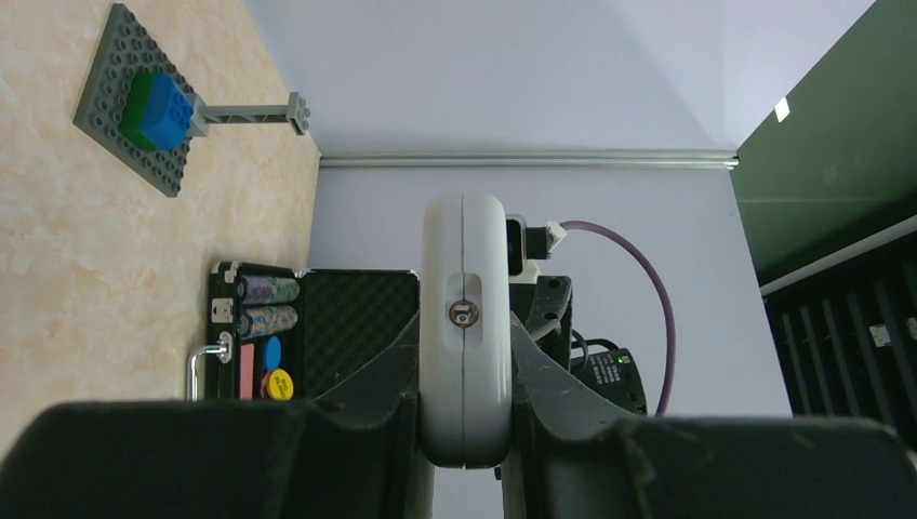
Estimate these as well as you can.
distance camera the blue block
41.4 cm
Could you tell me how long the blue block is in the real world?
5.9 cm
